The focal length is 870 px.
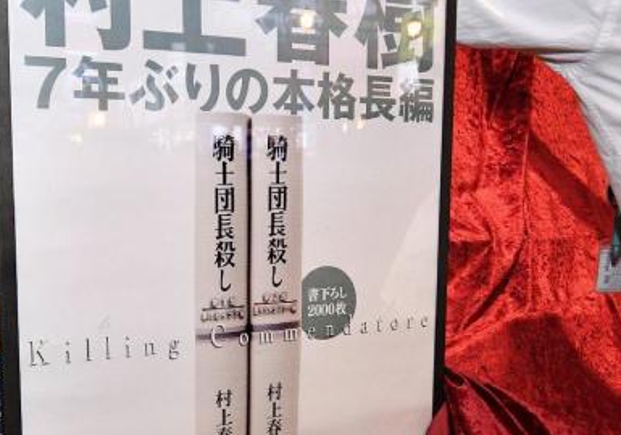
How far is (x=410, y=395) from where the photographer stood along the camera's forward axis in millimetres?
1363

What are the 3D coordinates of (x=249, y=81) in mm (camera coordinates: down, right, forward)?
(-183, -82, 1181)

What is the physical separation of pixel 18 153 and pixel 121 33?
20cm

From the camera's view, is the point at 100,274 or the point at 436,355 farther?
the point at 436,355

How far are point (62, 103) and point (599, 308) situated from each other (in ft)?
3.83

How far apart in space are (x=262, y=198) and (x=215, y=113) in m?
0.13

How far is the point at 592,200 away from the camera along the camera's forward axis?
1.85 m

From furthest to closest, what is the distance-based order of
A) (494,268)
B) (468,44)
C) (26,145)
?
(494,268) → (468,44) → (26,145)

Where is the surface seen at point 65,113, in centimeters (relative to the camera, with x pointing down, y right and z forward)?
(-12, -29, 105)

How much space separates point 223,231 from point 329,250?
0.18m

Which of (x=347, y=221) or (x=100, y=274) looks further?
(x=347, y=221)

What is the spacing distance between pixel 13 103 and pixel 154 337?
1.11 feet

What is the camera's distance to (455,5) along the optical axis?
1288mm

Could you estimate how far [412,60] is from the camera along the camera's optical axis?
133cm

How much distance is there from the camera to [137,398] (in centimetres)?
112

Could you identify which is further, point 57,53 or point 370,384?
point 370,384

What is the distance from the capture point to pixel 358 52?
4.19ft

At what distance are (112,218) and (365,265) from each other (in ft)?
1.31

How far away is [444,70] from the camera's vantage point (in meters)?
1.36

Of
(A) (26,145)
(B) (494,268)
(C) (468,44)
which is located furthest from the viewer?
(B) (494,268)

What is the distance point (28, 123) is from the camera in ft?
3.38

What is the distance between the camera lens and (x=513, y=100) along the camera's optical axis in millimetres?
1803

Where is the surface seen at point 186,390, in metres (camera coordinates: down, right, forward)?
(0.23, -0.17, 1.16)
